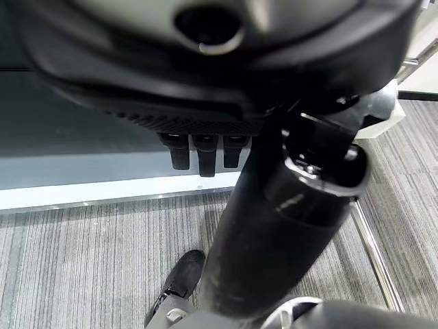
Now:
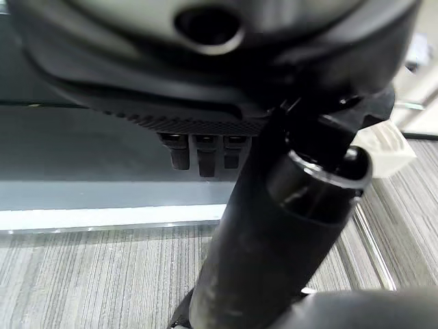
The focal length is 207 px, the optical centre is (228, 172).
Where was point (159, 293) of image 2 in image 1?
[150, 262]
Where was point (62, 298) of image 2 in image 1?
[51, 274]
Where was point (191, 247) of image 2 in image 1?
[179, 217]
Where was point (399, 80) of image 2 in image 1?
hidden
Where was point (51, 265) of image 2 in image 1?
[35, 244]
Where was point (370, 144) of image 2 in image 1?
hidden
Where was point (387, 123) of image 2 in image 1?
hidden
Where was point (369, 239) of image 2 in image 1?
hidden
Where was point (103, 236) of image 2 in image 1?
[86, 211]
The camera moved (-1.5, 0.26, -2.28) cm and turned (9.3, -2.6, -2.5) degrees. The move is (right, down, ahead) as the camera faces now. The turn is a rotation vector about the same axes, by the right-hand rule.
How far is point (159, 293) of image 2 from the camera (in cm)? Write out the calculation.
In image 1: (150, 262)
Lens distortion: small
Corrected for the turn = (150, 262) rotated by (-9.3, 2.6, 2.5) degrees = (149, 300)
Disparity in x = 149 − 159 = -10 px
Pixels from centre = 149 − 228 = -79 px
Depth = (focal length × move right − pixels from centre × move ahead) ÷ disparity = (207 × (-1.5) − (-79) × (-2.28)) ÷ (-10) = (-310.5 − 180.12) ÷ (-10) = -490.62 ÷ (-10) = 49.1 cm
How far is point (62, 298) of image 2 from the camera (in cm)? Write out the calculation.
In image 1: (51, 274)
Lens distortion: small
Corrected for the turn = (51, 274) rotated by (-9.3, 2.6, 2.5) degrees = (46, 306)
Disparity in x = 46 − 62 = -16 px
Pixels from centre = 46 − 228 = -182 px
Depth = (focal length × move right − pixels from centre × move ahead) ÷ disparity = (207 × (-1.5) − (-182) × (-2.28)) ÷ (-16) = (-310.5 − 414.96) ÷ (-16) = -725.46 ÷ (-16) = 45.3 cm
